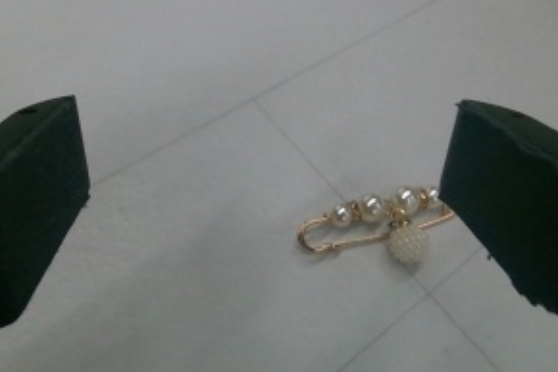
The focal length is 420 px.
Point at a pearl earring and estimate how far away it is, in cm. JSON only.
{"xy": [374, 211], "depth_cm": 13.8}
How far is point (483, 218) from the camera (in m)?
0.08
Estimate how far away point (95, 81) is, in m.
0.17
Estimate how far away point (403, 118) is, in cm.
16.5
